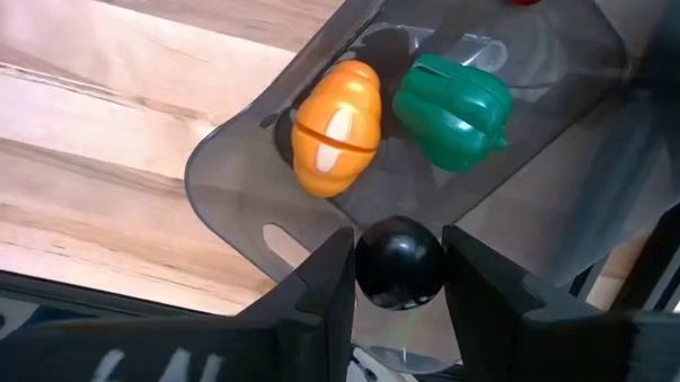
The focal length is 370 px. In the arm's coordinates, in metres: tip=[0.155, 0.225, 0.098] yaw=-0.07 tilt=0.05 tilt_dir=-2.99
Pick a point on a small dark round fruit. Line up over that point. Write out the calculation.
Small dark round fruit: at (399, 250)
Spot straight below the gripper: (403, 241)
Error right in the image: about -0.001 m
Error up in the image: about 0.007 m, after correcting for the viewing angle (in raw pixels, the point is below the landing spot)
Image right, in the arm's axes = (cos(yaw), sin(yaw)) = (cos(-0.07), sin(-0.07)) = (0.998, -0.070)
Image up, in the arm's axes = (-sin(yaw), cos(yaw)) = (0.070, 0.998)
Move = error right * image right + error up * image up = -0.001 * (0.998, -0.070) + 0.007 * (0.070, 0.998) = (-0.001, 0.007) m
New position = tip + move = (0.155, 0.225) + (-0.001, 0.007) = (0.154, 0.232) m
Length of the move = sqrt((-0.001)^2 + 0.007^2) = 0.007 m
Lined up before the move (within 0.02 m)? 0.007 < 0.02, so yes
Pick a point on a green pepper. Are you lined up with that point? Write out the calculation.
Green pepper: at (452, 100)
Spot straight below the gripper: (403, 241)
Error right in the image: about 0.024 m
Error up in the image: about 0.031 m
Image right, in the arm's axes = (cos(yaw), sin(yaw)) = (cos(-0.07), sin(-0.07)) = (0.998, -0.070)
Image up, in the arm's axes = (-sin(yaw), cos(yaw)) = (0.070, 0.998)
Move = error right * image right + error up * image up = 0.024 * (0.998, -0.070) + 0.031 * (0.070, 0.998) = (0.026, 0.029) m
New position = tip + move = (0.155, 0.225) + (0.026, 0.029) = (0.181, 0.254) m
Length of the move = sqrt(0.026^2 + 0.029^2) = 0.039 m
Lined up (within 0.02 m)? 0.039 >= 0.02, so no
